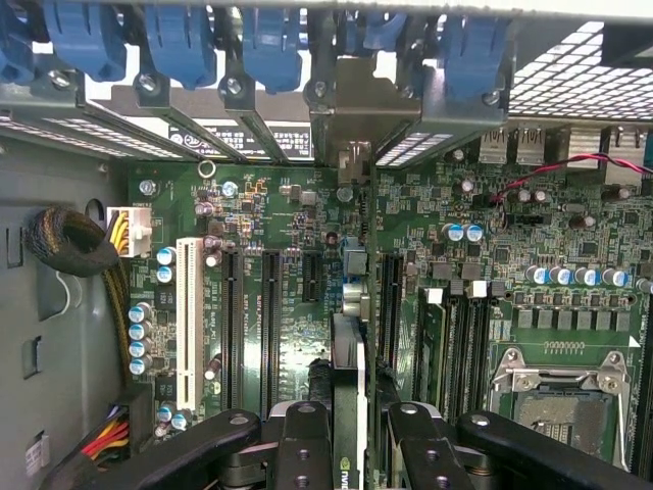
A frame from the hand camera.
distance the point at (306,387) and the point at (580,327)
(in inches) approx. 6 inches
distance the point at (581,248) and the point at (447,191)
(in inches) approx. 3 inches
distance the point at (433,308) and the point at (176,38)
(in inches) approx. 6 inches
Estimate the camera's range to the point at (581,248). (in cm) approx. 21 centimeters
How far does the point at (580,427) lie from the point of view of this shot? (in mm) approx. 216 millimeters
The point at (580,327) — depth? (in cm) approx. 21 centimeters
